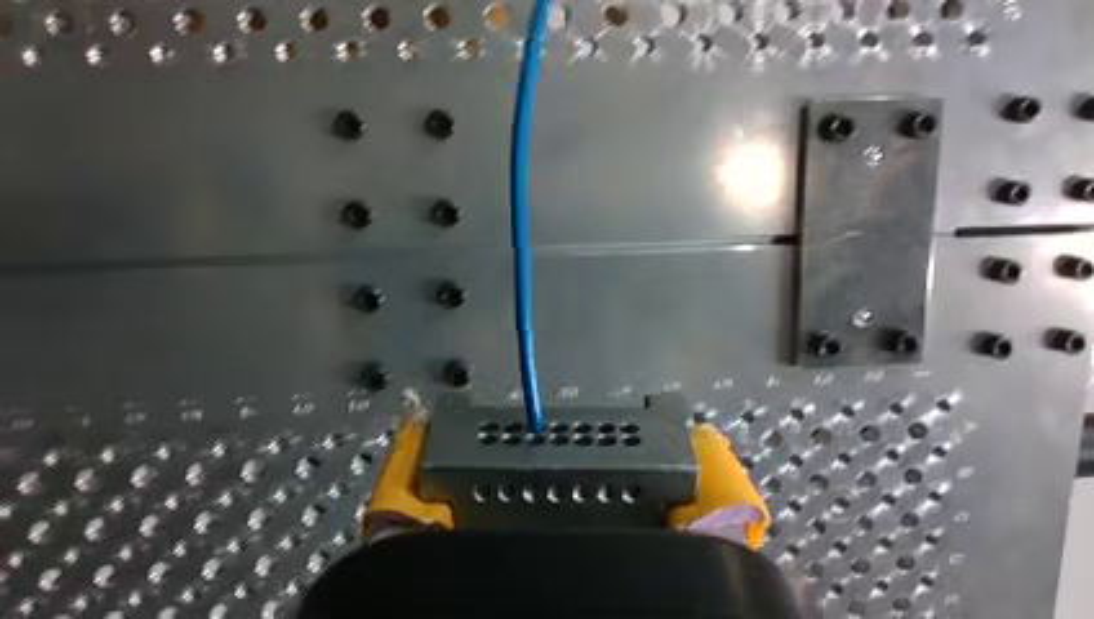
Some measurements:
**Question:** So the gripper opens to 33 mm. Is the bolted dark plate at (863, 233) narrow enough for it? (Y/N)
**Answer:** N

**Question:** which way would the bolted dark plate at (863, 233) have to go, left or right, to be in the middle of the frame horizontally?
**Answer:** left

